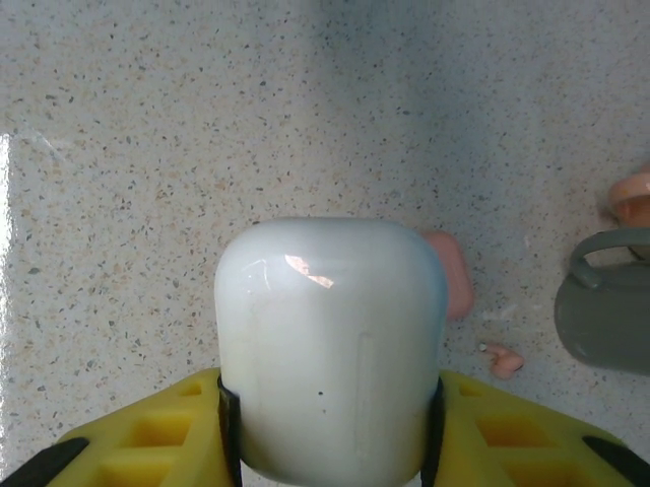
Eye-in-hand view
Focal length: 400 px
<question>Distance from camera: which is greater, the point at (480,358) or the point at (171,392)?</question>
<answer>point at (480,358)</answer>
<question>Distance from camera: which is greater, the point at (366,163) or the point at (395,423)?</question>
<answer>point at (366,163)</answer>
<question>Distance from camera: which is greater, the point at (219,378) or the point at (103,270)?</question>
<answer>point at (103,270)</answer>
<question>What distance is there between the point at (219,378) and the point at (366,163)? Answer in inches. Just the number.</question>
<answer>8.5</answer>
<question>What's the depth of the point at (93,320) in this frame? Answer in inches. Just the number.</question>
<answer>8.5</answer>
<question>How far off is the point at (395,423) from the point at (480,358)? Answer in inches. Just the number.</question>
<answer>9.2</answer>
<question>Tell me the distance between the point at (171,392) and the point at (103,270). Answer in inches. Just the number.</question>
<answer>6.8</answer>
